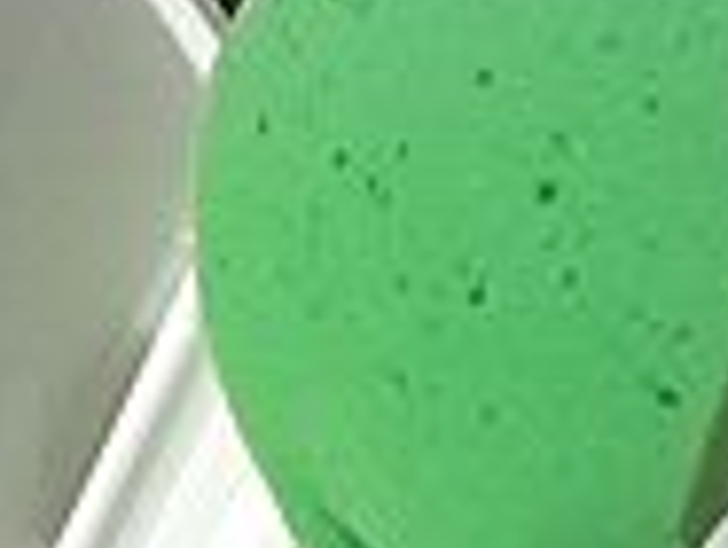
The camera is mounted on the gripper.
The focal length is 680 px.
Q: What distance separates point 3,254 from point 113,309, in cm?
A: 3.9 cm
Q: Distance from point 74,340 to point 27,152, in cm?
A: 6.5 cm
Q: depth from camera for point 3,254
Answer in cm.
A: 22.1 cm
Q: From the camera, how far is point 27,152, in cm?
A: 21.7 cm
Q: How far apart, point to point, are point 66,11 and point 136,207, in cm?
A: 6.3 cm
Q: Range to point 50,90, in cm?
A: 21.6 cm
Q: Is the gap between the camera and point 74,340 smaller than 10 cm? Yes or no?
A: No
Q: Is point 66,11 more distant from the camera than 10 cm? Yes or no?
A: Yes
